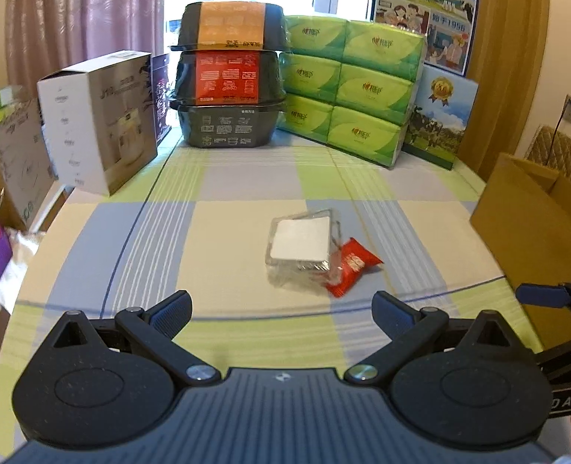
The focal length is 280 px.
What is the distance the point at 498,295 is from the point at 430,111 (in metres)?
0.379

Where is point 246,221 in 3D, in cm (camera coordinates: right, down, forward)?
(-4.7, -1.3, 32.9)

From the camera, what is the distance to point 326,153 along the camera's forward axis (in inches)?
19.25

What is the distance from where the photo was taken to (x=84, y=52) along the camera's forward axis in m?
0.842

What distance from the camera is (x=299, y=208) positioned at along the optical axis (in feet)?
1.175

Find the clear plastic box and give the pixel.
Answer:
[301,245]

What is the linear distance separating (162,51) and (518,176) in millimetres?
1366

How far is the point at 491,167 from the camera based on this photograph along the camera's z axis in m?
0.775

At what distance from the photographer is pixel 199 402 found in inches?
1.94

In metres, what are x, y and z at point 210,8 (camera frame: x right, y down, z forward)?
(-0.113, -0.338, 0.309)

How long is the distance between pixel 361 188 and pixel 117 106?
37.3 cm

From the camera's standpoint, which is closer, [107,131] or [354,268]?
[354,268]

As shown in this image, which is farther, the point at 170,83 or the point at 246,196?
the point at 170,83

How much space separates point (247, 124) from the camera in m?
0.437

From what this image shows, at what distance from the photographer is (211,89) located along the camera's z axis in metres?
0.380

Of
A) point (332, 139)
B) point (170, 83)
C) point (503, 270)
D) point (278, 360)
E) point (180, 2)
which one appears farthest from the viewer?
point (180, 2)

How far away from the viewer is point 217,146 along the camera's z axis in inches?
18.06

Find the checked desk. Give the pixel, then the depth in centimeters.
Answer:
(221, 249), 29.0 centimeters

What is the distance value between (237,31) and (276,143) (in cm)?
22.2
